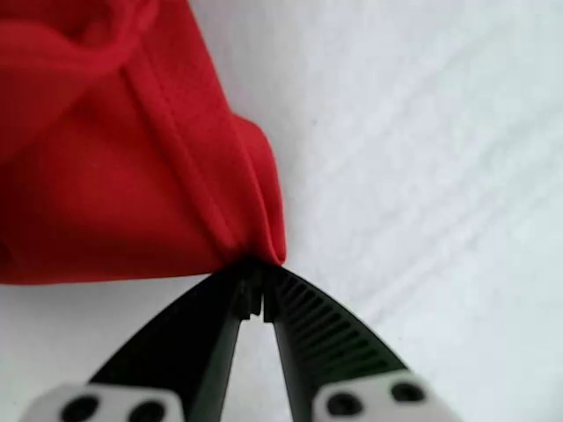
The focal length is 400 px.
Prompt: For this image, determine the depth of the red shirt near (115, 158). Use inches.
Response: Around 4.7 inches.

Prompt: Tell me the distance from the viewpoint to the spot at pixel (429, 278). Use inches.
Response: Around 7.8 inches.

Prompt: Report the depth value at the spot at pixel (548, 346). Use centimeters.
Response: Around 24.3 centimeters.

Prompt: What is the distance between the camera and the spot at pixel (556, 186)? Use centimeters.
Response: Around 18.4 centimeters.

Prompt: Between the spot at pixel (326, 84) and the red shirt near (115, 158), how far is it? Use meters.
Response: Around 0.076 meters.

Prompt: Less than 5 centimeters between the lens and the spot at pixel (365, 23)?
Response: No.

